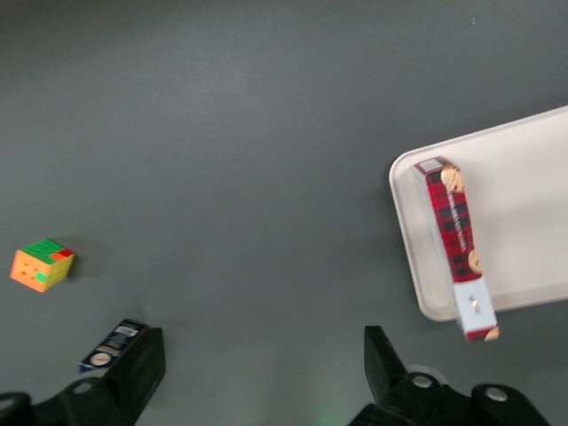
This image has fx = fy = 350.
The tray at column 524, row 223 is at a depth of 465 millimetres.
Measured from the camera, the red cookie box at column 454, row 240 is 389 millimetres away.
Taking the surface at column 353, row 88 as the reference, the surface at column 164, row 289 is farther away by 126 millimetres.
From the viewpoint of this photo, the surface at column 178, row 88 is 486 millimetres away.
